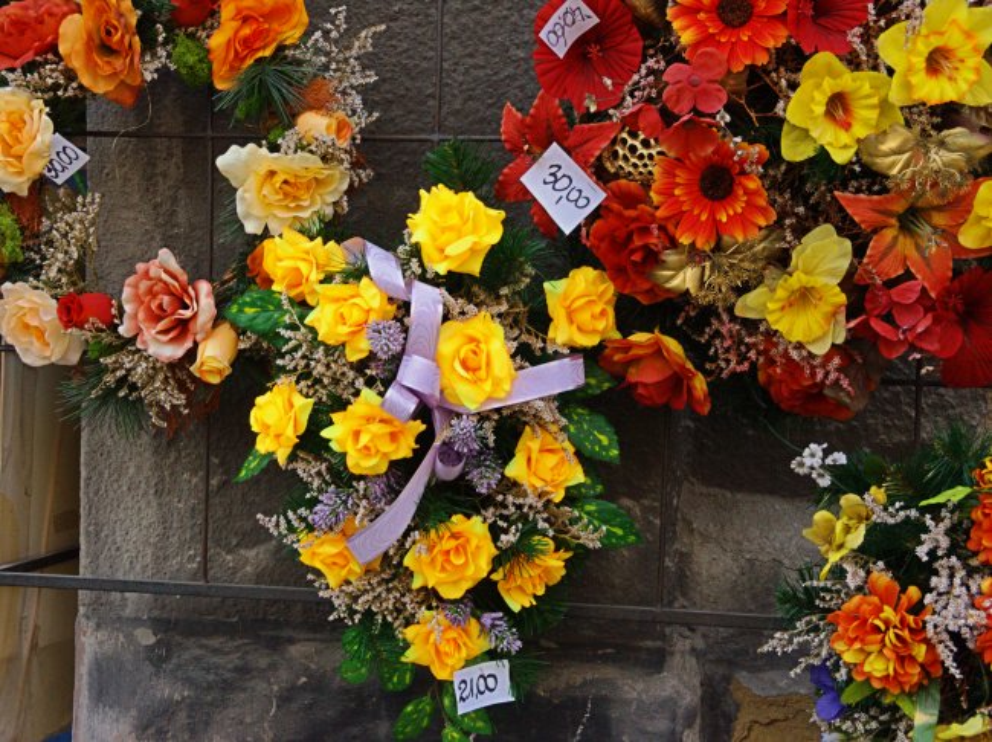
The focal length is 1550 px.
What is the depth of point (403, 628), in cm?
125.7
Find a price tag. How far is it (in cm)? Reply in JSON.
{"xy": [562, 188], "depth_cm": 120.8}
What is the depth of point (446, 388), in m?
1.187
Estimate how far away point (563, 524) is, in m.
1.241
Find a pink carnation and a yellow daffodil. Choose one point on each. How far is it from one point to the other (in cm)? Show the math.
Pink carnation: at (167, 309), depth ≈ 128.0 cm
Yellow daffodil: at (806, 293), depth ≈ 118.0 cm
Difference in the image plane ≈ 50.9 cm
Depth difference = 128.0 − 118.0 = 10.0 cm
Straight-line distance = √(difference in the image plane² + depth difference²) = √(50.9² + 10.0²) = 51.9 cm
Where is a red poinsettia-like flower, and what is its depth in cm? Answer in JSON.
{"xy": [539, 141], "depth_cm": 122.5}
